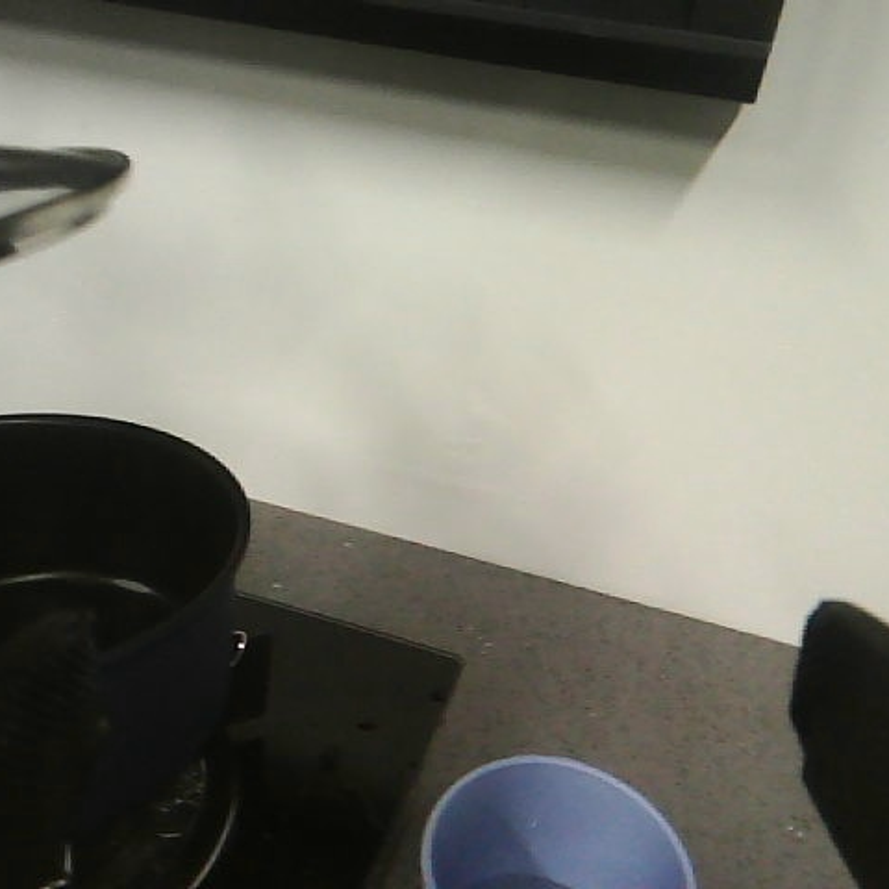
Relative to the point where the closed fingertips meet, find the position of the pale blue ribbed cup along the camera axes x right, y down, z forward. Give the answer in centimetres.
(2.3, 10.5, 19.8)
